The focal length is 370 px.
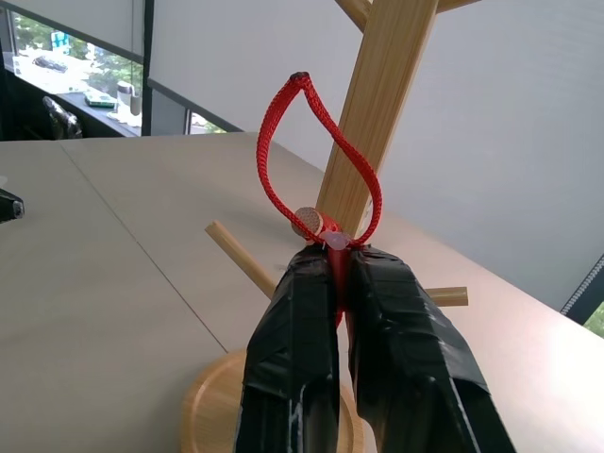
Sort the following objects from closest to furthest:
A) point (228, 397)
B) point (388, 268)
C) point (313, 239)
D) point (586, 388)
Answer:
point (388, 268) → point (313, 239) → point (228, 397) → point (586, 388)

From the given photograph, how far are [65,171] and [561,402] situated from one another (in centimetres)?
61.9

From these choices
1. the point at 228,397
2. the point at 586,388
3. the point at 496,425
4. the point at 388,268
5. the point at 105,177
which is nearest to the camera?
the point at 496,425

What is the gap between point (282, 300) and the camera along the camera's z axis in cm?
7.0

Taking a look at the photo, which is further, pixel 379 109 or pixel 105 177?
pixel 105 177

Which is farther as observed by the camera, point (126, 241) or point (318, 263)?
point (126, 241)

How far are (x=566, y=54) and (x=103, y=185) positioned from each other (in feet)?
2.25

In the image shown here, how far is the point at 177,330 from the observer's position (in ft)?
1.03

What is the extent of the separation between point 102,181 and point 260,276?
1.351ft

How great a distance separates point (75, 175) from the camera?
1.604 feet

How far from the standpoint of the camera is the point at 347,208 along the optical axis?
158 mm

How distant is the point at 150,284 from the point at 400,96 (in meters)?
0.30

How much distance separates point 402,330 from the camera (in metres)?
0.06

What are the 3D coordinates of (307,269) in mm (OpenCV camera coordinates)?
(2, 9, 78)

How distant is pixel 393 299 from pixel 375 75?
0.10 meters

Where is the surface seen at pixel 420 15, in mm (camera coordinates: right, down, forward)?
(41, -71, 123)

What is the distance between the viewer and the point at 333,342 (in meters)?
0.06

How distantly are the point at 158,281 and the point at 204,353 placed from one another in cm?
9.6

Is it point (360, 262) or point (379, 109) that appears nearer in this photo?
point (360, 262)

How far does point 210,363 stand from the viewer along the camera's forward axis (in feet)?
0.97

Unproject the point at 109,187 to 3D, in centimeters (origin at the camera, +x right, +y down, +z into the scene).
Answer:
(-24.3, -5.1, 48.1)

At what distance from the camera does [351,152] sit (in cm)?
10.0

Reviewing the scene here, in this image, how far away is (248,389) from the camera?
2.31 inches
